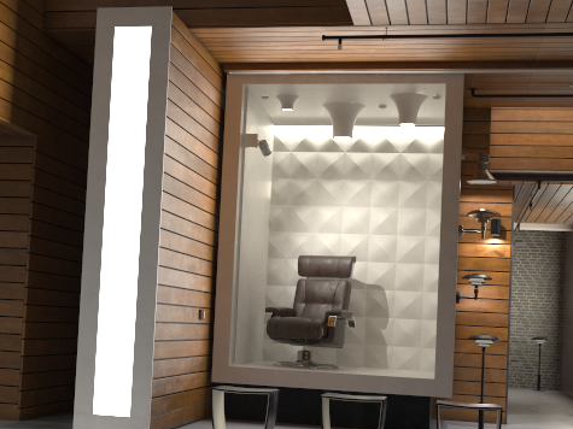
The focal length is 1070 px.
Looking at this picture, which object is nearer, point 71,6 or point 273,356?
point 71,6

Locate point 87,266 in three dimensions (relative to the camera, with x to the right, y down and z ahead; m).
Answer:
(-1.43, 0.38, 7.57)

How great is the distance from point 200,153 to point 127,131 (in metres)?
1.13

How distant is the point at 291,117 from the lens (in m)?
10.8

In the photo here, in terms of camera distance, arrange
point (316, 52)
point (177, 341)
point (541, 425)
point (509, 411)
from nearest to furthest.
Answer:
point (177, 341) < point (316, 52) < point (541, 425) < point (509, 411)

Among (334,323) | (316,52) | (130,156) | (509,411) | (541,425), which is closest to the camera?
(130,156)

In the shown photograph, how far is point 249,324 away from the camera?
9964mm

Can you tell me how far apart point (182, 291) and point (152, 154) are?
3.95ft

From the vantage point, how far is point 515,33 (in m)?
7.86

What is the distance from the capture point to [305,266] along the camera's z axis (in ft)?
34.2

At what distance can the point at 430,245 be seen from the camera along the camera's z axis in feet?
34.9

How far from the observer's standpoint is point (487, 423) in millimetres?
10384

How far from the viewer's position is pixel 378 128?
35.5 feet

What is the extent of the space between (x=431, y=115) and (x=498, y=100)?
25.0 inches

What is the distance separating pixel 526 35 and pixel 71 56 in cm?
369

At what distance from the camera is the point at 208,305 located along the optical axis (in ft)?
29.7

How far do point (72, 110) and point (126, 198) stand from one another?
1779 mm

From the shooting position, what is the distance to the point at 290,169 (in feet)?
35.9

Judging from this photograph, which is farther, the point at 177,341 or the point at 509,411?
the point at 509,411

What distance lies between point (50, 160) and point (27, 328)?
1383 millimetres

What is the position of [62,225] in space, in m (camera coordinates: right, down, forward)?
(-1.88, 0.09, 8.84)

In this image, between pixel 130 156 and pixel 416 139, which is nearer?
pixel 130 156

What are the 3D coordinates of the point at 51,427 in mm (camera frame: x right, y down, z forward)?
(-1723, 1562, 7678)
